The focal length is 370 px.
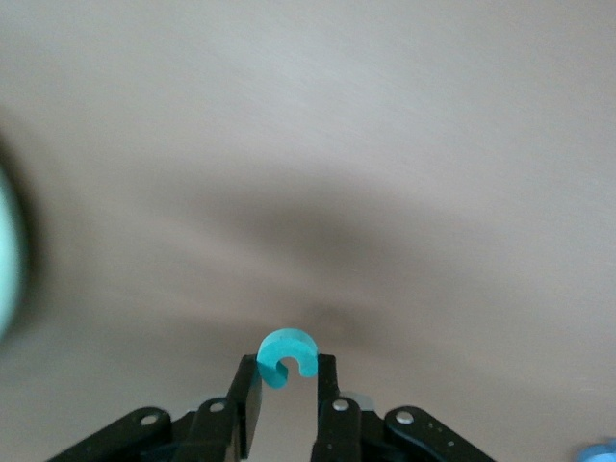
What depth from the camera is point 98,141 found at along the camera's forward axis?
0.206m

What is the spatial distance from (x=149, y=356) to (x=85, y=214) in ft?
0.319

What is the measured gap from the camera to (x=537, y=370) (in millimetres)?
232

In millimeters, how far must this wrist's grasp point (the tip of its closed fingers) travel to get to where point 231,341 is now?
80

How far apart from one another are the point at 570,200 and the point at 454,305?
86 millimetres

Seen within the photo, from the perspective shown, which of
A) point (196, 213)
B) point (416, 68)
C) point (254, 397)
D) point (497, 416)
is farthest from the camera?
point (497, 416)

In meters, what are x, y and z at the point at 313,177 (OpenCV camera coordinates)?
(0.001, -0.032, 0.208)

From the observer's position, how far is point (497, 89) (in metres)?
0.193

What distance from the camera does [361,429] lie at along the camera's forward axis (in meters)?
0.110

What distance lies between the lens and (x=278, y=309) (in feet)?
0.748

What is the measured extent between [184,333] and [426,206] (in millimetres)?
166

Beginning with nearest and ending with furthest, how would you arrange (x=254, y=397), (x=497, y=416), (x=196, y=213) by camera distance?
(x=254, y=397)
(x=196, y=213)
(x=497, y=416)

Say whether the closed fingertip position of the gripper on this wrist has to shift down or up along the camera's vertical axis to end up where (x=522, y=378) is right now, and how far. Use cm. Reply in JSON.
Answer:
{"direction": "down", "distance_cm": 2.8}

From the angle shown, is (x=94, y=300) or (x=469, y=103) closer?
(x=469, y=103)

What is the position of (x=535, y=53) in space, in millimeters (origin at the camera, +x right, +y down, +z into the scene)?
(114, -93, 188)

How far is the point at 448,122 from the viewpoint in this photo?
0.198 metres

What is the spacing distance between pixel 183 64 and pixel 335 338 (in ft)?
0.586

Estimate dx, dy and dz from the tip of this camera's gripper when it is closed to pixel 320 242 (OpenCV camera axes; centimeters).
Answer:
(1.6, -5.8, 5.2)

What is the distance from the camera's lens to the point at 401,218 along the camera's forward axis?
21.1 centimetres

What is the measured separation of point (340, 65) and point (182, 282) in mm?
153

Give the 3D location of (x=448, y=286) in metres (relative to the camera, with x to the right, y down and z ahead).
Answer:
(0.081, 0.030, 0.220)

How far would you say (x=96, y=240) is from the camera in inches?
8.66

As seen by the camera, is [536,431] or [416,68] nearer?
[416,68]

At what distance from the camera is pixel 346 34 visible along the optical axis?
18.9 cm

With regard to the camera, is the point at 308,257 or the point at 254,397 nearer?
the point at 254,397

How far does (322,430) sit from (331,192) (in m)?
0.133

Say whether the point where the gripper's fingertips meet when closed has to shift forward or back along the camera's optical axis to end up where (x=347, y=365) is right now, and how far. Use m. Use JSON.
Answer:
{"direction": "forward", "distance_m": 0.071}
